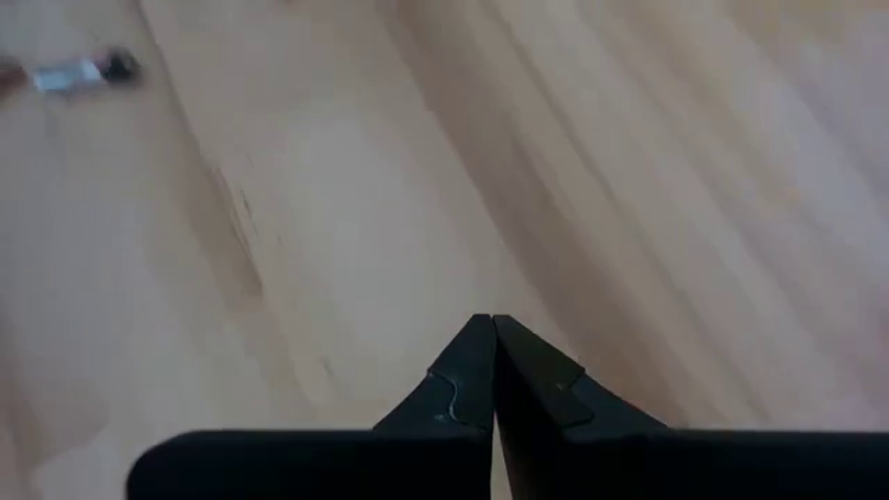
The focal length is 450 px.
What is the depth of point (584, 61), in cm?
21.1
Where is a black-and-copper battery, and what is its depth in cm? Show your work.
Position in the image: (109, 70)
Endpoints: (31, 78), (138, 64)
Size in pixels = √((138 − 31)² + (78 − 64)²) = 108 px
Physical size ≈ 5.8 cm
Distance = focal length × physical size ÷ size in pixels = 450 × 5.8 ÷ 108 = 24.2 cm
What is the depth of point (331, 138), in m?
0.221
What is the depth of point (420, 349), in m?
0.197
